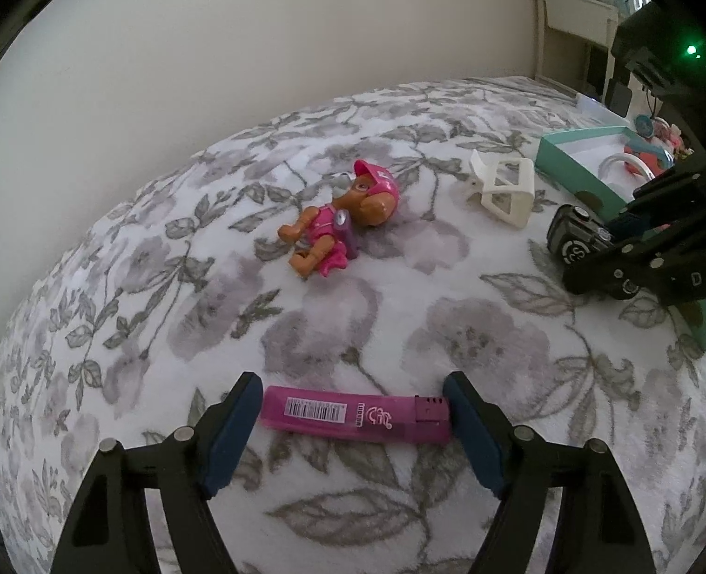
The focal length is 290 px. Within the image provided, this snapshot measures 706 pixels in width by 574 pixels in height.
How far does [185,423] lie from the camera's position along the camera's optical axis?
11.8 cm

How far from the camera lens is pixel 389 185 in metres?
0.160

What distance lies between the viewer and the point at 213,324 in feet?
0.497

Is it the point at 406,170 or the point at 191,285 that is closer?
the point at 191,285

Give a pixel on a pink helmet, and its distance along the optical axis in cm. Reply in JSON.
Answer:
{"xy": [382, 179], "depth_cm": 15.7}

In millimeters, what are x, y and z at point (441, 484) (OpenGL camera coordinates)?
(36, -79, -90)

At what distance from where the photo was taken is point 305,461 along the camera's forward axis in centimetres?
10.4

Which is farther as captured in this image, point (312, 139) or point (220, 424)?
point (312, 139)

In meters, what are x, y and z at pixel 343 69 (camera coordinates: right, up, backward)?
(-0.014, 0.342, -0.353)

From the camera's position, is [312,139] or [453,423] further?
[312,139]

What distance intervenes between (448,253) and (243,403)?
0.131 m

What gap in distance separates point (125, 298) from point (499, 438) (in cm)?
26.0

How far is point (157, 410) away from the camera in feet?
0.401

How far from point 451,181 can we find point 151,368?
245 mm

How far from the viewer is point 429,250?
0.529 ft

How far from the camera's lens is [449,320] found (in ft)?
0.441

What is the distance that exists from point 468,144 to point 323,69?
10.78 inches

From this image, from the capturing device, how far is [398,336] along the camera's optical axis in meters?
0.133

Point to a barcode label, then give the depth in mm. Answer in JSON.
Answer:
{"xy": [315, 410], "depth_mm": 107}
